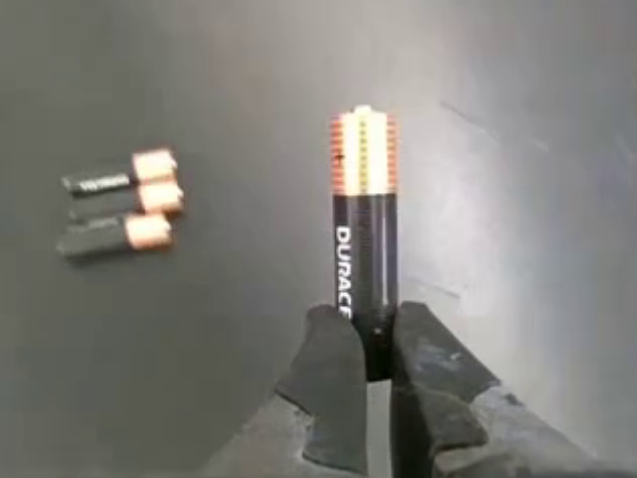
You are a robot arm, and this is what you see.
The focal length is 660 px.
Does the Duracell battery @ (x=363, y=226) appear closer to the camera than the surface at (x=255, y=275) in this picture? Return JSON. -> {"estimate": true}
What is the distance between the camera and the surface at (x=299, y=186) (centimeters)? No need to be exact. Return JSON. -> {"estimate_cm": 30}
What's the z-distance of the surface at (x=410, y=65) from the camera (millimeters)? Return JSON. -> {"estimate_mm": 318}
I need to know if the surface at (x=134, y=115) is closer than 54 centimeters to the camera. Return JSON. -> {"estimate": true}
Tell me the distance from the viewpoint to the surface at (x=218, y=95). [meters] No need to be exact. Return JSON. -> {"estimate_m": 0.31}
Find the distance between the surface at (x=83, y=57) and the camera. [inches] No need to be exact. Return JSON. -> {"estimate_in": 12}
